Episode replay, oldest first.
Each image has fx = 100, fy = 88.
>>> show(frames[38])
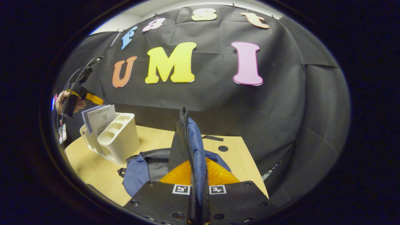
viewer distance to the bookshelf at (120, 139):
31.6cm
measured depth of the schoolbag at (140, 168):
30.5cm
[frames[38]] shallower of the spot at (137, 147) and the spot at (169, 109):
The spot at (137, 147)
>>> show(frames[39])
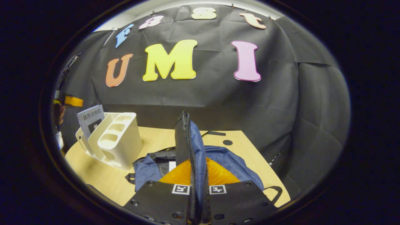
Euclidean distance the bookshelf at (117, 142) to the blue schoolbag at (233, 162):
40.2cm
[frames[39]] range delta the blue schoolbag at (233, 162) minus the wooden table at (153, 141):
-18.6cm
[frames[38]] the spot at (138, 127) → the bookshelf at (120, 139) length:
41.4cm
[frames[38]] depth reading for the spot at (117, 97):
66.1cm
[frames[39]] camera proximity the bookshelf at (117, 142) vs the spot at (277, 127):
The bookshelf at (117, 142)
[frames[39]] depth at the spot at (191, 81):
53.4cm
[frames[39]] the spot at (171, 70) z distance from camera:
52.5cm
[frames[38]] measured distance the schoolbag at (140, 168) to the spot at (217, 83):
56.9cm
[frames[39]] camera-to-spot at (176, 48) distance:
46.3cm
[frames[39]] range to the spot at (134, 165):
29.7cm
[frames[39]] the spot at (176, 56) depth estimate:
48.7cm
